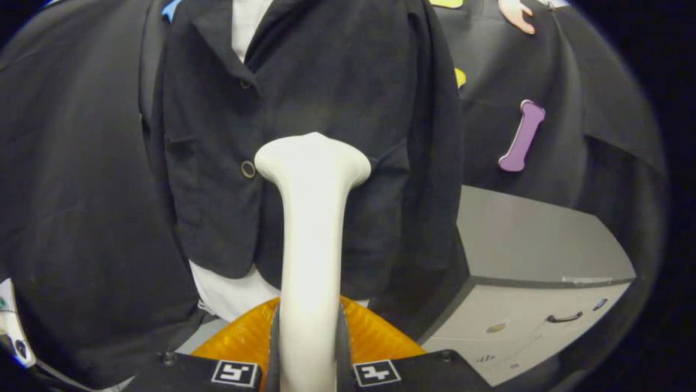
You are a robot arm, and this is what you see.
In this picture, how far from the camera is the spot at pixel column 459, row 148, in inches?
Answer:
That's 10 in.
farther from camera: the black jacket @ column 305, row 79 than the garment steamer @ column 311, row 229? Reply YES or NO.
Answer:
YES
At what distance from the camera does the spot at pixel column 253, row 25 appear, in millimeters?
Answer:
I'd estimate 223 mm.
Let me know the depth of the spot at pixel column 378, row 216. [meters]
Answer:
0.28 m.
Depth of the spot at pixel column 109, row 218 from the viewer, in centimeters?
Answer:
Maybe 59 cm.
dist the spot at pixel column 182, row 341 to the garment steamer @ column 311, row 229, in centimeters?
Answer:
That's roughly 143 cm.
